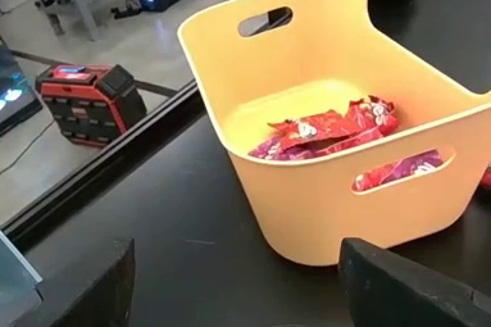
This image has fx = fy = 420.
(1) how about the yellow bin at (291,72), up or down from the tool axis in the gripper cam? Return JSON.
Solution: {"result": "up"}
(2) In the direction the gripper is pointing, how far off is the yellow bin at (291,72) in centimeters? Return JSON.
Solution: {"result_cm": 38.3}
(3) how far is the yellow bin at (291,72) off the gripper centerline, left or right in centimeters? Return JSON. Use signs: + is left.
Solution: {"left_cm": -9.0}
